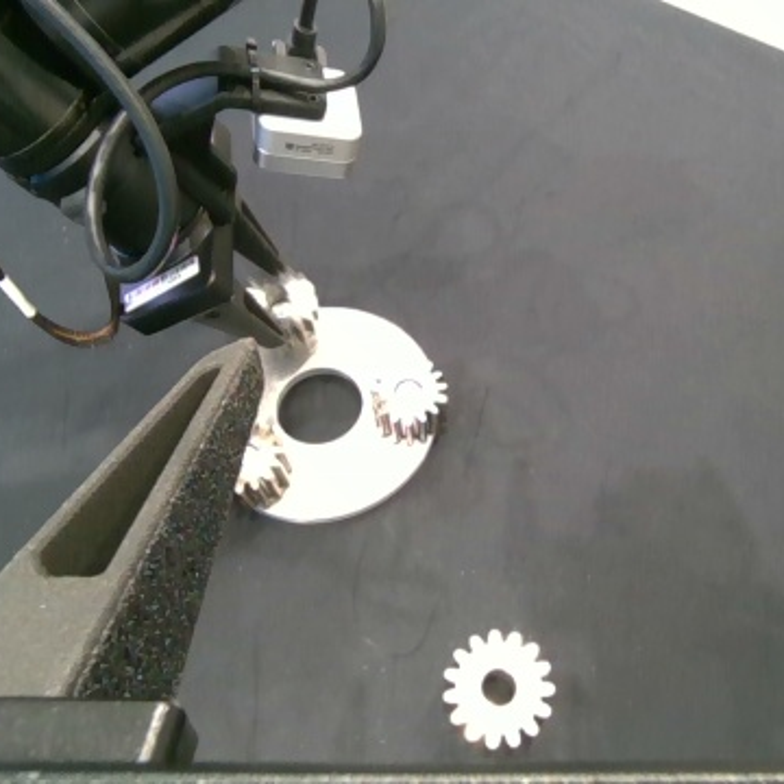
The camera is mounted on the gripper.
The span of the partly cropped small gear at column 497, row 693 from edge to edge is 50 mm.
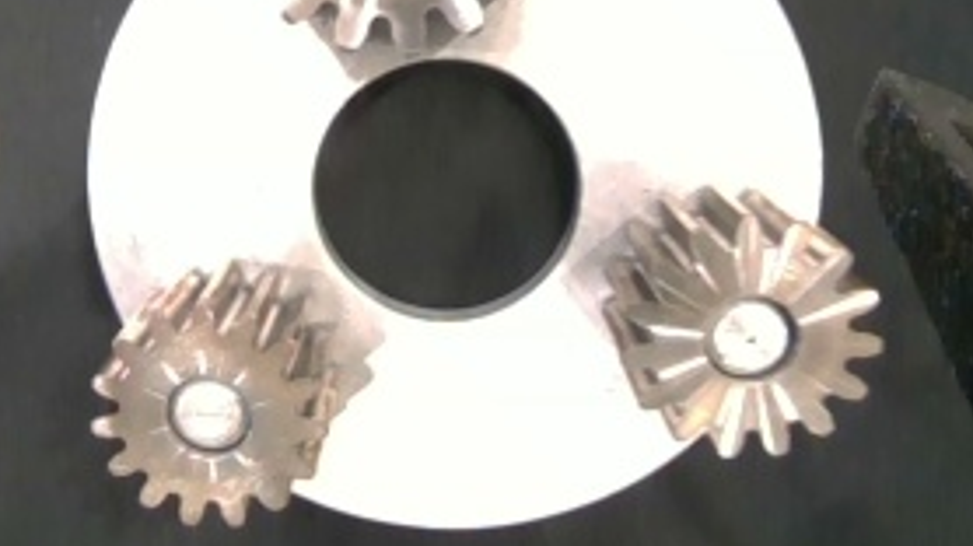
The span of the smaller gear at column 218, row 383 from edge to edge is 40 mm.
